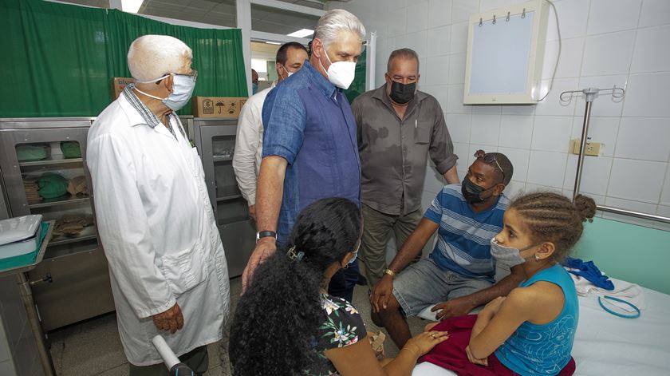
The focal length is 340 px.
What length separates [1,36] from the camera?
217 cm

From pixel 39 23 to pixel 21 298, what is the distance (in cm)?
188

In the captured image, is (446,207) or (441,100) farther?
(441,100)

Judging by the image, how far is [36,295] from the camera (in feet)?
7.20

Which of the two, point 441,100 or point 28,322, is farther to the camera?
point 441,100

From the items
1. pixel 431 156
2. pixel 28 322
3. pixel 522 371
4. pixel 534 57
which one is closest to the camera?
pixel 522 371

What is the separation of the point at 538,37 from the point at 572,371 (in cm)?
177

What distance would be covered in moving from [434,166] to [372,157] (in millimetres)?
733

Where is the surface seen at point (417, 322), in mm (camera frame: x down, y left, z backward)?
(962, -589, -2416)

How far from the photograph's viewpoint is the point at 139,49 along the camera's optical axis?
131cm

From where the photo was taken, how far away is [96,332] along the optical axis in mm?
2365

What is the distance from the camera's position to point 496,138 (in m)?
2.41

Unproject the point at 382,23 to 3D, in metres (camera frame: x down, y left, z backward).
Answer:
(-1.53, -0.44, -3.14)

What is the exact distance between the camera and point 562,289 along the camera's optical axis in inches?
43.6

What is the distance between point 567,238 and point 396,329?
40.7 inches

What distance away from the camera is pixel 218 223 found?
119 inches

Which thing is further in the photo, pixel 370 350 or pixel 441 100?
pixel 441 100

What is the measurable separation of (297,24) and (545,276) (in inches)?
189

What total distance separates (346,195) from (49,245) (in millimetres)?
2221

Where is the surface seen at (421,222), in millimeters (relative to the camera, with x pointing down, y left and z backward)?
(202, -510, -1995)

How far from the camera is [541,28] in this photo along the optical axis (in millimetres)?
2012

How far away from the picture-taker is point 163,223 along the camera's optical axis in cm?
132

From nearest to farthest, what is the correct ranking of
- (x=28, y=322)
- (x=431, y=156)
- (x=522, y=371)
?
(x=522, y=371) → (x=28, y=322) → (x=431, y=156)
